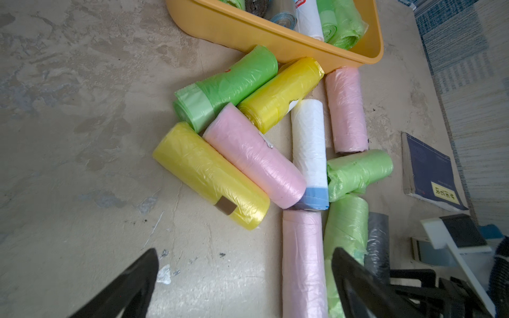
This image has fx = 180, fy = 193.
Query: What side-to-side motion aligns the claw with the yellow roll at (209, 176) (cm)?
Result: 3.6 centimeters left
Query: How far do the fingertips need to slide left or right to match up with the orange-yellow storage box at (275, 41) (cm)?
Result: 3.8 centimeters right
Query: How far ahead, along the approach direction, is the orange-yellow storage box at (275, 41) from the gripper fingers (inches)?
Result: 8.0 inches
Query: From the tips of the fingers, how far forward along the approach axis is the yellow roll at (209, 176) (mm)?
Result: 83 millimeters
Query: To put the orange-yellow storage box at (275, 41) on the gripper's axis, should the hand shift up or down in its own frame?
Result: up
